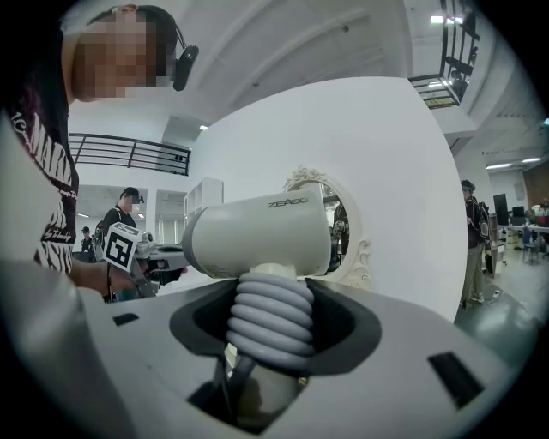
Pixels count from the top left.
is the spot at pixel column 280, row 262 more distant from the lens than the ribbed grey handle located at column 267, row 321 yes
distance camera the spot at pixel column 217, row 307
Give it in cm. 6.8 cm
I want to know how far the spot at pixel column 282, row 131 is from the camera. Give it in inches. 34.0 in
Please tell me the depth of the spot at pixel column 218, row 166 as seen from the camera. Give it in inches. 62.6 in
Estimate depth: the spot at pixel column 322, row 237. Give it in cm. 8.9 cm
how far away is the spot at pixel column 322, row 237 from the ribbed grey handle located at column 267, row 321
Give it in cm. 6.7 cm
